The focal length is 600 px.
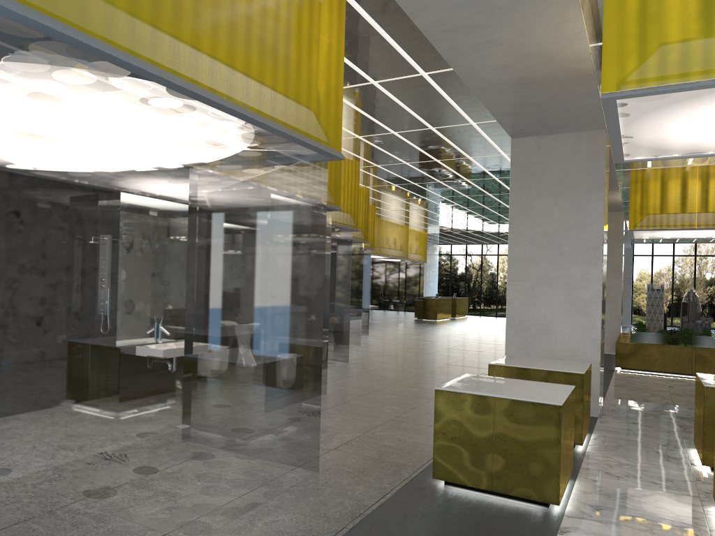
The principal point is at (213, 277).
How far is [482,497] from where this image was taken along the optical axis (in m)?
6.62

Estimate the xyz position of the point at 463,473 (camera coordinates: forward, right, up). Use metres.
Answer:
(6.73, 2.82, -2.22)

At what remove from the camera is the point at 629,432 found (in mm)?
9953

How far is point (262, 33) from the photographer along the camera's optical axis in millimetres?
5789

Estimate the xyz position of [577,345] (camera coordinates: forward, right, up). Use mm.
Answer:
(11285, 6896, -1302)

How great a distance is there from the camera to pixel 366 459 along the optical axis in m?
7.91

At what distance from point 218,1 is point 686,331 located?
18658 mm

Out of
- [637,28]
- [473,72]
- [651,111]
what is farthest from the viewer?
[473,72]

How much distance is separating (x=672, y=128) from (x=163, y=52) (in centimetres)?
573

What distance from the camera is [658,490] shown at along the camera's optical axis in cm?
707

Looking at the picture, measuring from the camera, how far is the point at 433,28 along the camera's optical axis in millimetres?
7012

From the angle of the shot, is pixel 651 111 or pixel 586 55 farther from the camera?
pixel 586 55

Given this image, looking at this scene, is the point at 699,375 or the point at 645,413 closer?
the point at 699,375

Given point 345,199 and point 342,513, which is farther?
point 345,199

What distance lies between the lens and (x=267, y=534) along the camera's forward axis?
17.9 feet

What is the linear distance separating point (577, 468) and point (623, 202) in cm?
1782

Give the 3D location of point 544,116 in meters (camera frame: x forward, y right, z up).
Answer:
(10.43, 5.82, 2.80)

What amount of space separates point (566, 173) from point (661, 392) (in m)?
6.59

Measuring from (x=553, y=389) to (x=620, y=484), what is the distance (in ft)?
4.84

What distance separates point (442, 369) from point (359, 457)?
9776 millimetres

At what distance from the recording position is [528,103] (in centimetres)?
971

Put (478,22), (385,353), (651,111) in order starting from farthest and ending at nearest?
(385,353) > (478,22) > (651,111)

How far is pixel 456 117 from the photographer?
12.5 m
